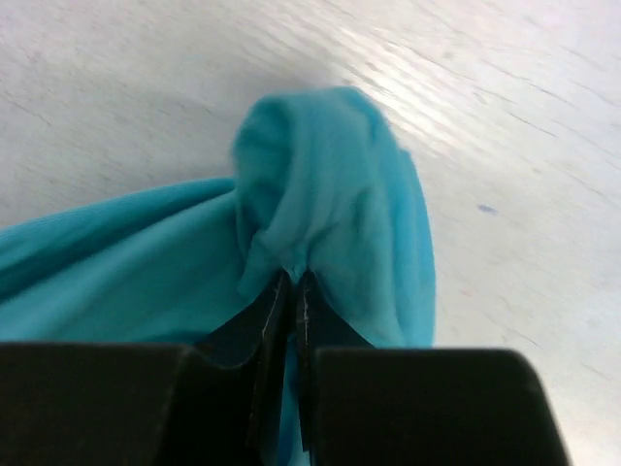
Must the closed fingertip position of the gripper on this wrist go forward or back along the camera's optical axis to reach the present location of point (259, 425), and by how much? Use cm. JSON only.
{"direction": "back", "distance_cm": 8.8}

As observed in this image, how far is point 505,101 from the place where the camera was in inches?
6.30

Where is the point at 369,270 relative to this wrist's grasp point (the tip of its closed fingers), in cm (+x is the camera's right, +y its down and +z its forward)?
(3.0, -0.4, 0.6)

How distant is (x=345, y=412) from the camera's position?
0.031m

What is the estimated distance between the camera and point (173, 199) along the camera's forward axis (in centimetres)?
16.6

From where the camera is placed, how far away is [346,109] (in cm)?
15.1

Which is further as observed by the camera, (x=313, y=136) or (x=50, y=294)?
(x=50, y=294)

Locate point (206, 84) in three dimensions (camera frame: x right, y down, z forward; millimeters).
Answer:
(-43, -63, 154)

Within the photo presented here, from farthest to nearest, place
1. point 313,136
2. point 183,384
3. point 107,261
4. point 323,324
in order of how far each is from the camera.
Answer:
1. point 107,261
2. point 313,136
3. point 323,324
4. point 183,384

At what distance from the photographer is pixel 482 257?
187mm

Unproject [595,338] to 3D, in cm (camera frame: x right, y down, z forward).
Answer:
(15.7, 5.5, 20.8)

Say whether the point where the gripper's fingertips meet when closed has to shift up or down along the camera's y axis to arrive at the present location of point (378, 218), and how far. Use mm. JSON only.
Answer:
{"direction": "up", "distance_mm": 25}

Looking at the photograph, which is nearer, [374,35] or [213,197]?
[374,35]

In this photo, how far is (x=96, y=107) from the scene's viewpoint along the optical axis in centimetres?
15.6

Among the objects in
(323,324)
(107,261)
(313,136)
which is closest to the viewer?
(323,324)

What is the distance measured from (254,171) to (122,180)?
61 mm

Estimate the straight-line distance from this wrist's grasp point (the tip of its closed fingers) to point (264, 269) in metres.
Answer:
0.019

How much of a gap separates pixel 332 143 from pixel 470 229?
0.272 feet

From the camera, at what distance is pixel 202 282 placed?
0.179 m

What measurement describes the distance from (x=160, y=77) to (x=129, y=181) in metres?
0.047

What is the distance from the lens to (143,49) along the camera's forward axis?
0.149m

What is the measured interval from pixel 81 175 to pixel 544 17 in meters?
0.203

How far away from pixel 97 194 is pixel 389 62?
0.139 meters

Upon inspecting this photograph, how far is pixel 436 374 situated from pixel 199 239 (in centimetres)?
15.1

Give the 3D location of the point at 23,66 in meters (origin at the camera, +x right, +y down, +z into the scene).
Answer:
(-0.114, -0.069, 0.150)

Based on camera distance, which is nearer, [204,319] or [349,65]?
[349,65]

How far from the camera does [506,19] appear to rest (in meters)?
0.148
